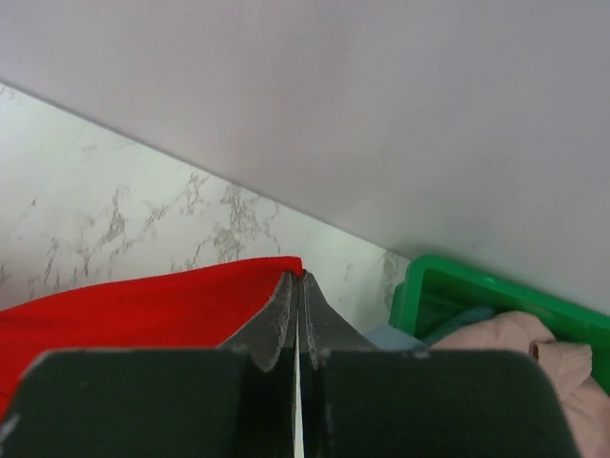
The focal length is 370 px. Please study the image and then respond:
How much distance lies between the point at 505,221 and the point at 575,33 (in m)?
0.150

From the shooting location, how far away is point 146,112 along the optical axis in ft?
1.012

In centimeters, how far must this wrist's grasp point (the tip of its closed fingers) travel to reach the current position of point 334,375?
11.6

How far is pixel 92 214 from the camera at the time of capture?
0.327 m

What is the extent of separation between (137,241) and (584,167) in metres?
0.329

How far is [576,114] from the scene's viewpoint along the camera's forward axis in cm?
17.6

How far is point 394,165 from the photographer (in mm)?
259

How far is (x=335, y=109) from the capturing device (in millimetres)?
230

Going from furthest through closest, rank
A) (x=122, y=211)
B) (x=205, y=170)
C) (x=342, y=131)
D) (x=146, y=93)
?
(x=205, y=170) → (x=122, y=211) → (x=146, y=93) → (x=342, y=131)

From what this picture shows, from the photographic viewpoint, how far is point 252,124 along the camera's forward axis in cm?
27.4

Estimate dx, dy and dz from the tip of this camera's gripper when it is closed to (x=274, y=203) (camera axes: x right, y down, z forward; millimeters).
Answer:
(-26, -47, 220)

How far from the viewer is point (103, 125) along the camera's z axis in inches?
14.00

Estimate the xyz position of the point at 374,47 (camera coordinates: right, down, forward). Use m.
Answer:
(0.035, -0.090, 0.182)

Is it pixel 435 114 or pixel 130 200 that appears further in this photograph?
pixel 130 200

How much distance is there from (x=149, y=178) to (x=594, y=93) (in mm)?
330

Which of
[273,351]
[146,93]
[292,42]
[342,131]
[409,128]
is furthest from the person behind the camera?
[146,93]

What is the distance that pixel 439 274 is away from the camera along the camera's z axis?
12.81 inches

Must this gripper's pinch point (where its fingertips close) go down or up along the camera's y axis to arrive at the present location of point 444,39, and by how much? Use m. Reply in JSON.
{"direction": "up", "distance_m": 0.106}

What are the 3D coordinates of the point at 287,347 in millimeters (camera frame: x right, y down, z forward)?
(-3, 25, 78)

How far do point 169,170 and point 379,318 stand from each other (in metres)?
0.246

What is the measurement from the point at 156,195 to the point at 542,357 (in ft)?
1.257

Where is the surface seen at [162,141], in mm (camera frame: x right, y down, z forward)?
(-131, -82, 345)

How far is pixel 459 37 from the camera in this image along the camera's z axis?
16.3 centimetres

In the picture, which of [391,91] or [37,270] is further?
[37,270]

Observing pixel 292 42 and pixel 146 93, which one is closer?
pixel 292 42

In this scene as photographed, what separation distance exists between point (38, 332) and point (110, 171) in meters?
0.155

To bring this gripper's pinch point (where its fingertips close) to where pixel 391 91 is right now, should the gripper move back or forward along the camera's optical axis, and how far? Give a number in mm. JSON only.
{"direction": "forward", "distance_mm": 54}
